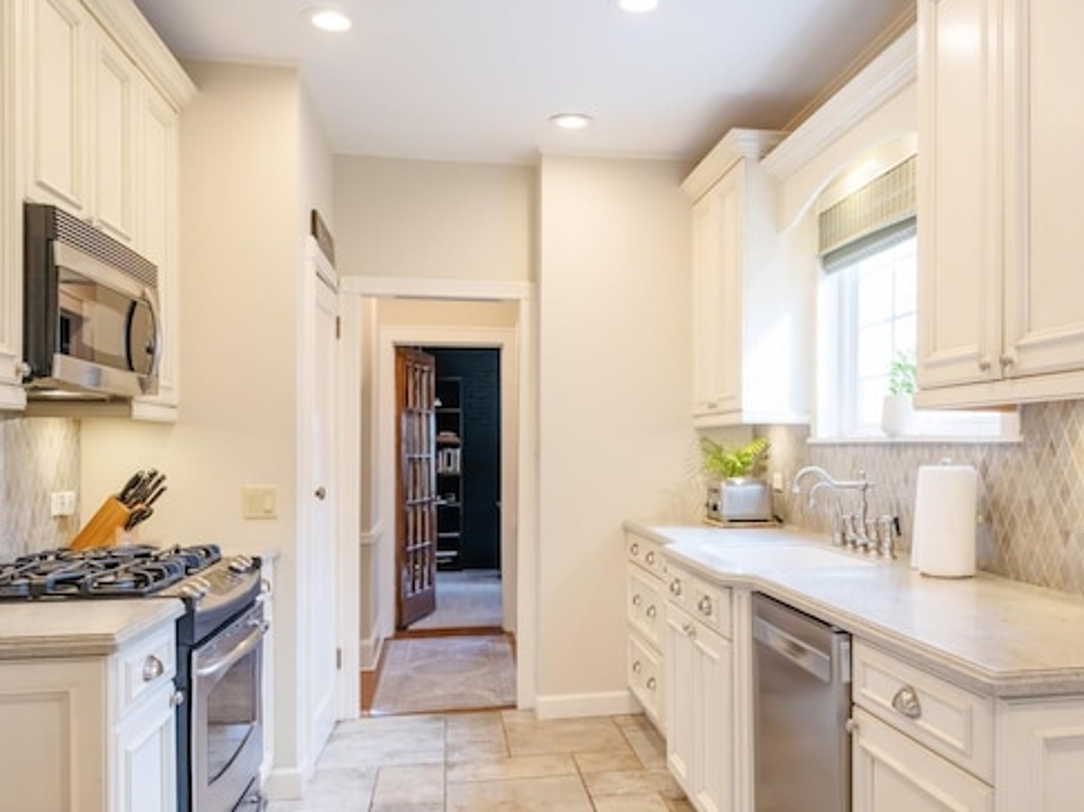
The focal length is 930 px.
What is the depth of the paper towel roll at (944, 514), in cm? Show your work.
Opposite edges: (945, 463), (943, 578)
Real span ≈ 30.8 cm
Apparent span = √((945 - 943)² + (578 - 463)²) = 115 px
Depth = focal length · real span / apparent span = 930 · 30.8 / 115 = 249.1 cm
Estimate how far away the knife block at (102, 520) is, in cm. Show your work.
Opposite edges: (115, 497), (70, 549)
Real span ≈ 22.3 cm
Apparent span = √((115 - 70)² + (549 - 497)²) = 69 px
Depth = focal length · real span / apparent span = 930 · 22.3 / 69 = 300.6 cm
